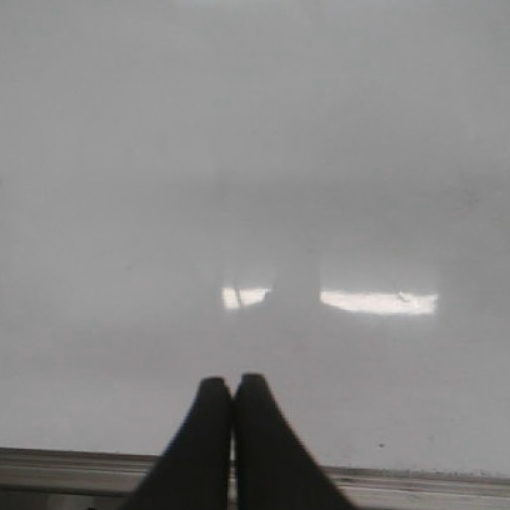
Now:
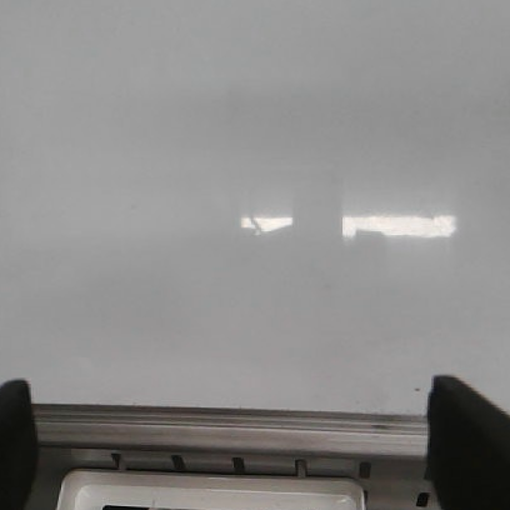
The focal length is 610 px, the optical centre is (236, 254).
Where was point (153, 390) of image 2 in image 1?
[136, 439]
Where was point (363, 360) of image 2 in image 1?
[333, 417]
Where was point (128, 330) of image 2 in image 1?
[117, 381]
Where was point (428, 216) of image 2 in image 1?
[396, 293]
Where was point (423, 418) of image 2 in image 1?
[385, 472]
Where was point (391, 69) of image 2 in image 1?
[363, 159]
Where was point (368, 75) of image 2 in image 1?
[343, 163]
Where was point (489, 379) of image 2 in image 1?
[446, 438]
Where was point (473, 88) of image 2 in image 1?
[432, 178]
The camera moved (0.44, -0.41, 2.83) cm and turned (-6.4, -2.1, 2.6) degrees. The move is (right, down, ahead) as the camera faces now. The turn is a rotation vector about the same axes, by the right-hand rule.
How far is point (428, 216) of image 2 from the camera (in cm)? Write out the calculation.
Match in image 1: (396, 293)
Lens distortion: small
Without the rotation = (396, 293) rotated by (6.4, 2.1, -2.6) degrees = (420, 217)
Disparity in x = 420 − 428 = -8 px, too small to triangulate
Depth by eye ≈ 25.2 cm
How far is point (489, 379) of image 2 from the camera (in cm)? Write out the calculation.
Match in image 1: (446, 438)
Lens distortion: small
Without the rotation = (446, 438) rotated by (6.4, 2.1, -2.6) degrees = (472, 358)
Disparity in y = 358 − 379 = -21 px
Pixels from centre = 358 − 254 = 104 px
Depth = (focal length × move down − pixels from centre × move ahead) / disparity = (610 × (-0.41) − 104 × 2.83) / (-21) = (-250.1 − 294.32) / (-21) = -544.42 / (-21) = 25.9 cm
